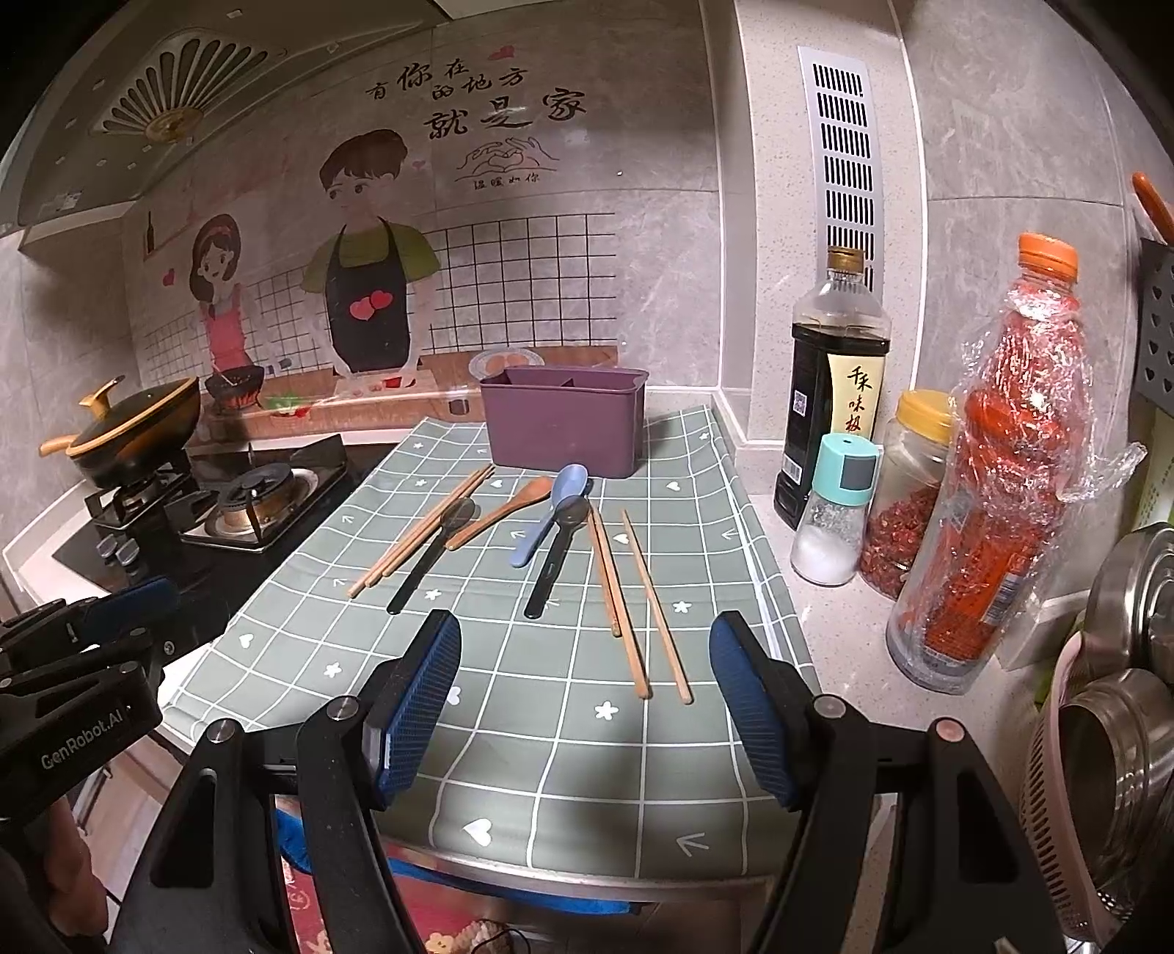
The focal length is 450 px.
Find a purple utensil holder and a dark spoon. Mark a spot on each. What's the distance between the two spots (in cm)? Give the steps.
Purple utensil holder: pixel (552, 415), depth ≈ 50.0 cm
Dark spoon: pixel (458, 514), depth ≈ 46.3 cm
Difference across the image ≈ 14.6 cm
Depth difference = 50.0 − 46.3 = 3.7 cm
Total distance = √(difference across the image² + depth difference²) = √(14.6² + 3.7²) = 15.1 cm
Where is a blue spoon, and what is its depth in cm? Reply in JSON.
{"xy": [572, 478], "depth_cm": 48.1}
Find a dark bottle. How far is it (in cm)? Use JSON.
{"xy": [841, 323], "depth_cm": 30.8}
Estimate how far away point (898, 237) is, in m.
0.320
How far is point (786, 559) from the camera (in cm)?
37.1
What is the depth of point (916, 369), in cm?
38.5
